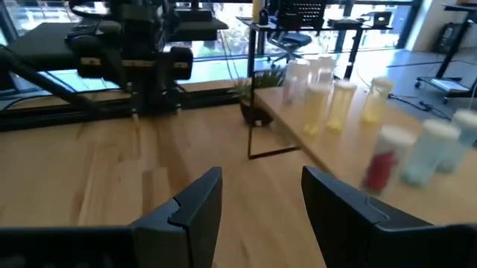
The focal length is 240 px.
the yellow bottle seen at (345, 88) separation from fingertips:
21.8cm
